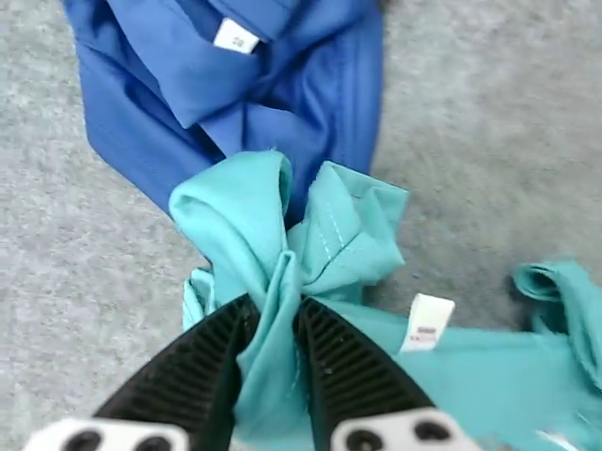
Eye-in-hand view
In this image, the depth of point (44, 57) is roughly 193 millimetres.
A string stretched from point (44, 57) to point (530, 144) would measure 232 millimetres.
From where the picture was taken, point (38, 248) is about 216 millimetres away.
The distance from the camera to point (173, 320) comes out to 229 millimetres.
